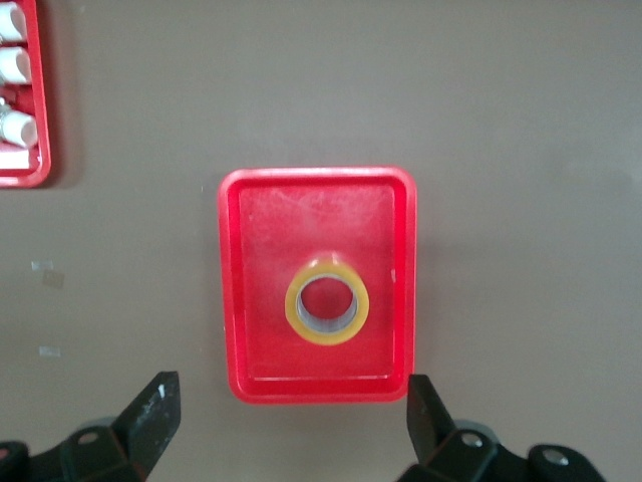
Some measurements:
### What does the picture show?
A gripper's view of a yellow roll of tape in a red tray on a grey surface, with part of a second red tray at the top left.

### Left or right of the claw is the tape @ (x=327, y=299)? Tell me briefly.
For alignment with the tape @ (x=327, y=299), the direction of travel is right.

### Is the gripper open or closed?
It is open.

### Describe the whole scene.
A red rectangular tray sits on a plain grey surface with a yellow ring-shaped roll of tape inside it. Part of another red tray holding white cylindrical items shows at the top left. Two black gripper fingers reach in from the bottom edge.

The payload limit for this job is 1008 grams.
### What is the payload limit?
The payload limit is 1008 grams.

